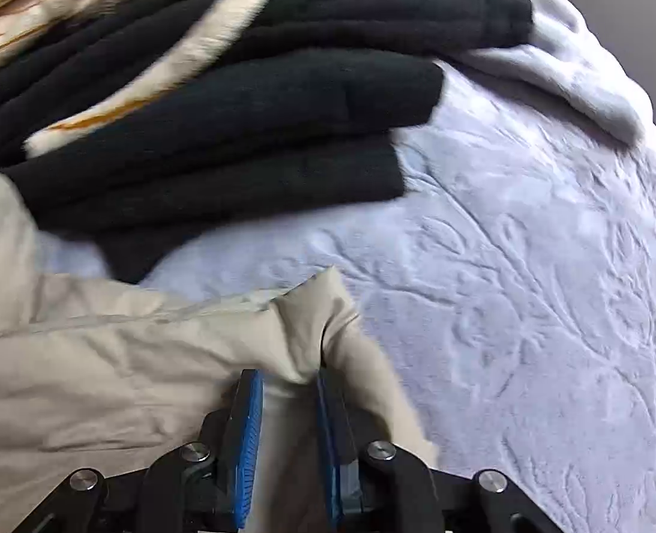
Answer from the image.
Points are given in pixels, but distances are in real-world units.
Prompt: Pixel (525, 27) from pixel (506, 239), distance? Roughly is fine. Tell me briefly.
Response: Roughly 170 millimeters.

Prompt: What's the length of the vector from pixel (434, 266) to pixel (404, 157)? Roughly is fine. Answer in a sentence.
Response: My estimate is 62 millimeters.

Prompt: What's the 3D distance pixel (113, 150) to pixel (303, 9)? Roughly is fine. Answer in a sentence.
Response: That's roughly 120 millimeters.

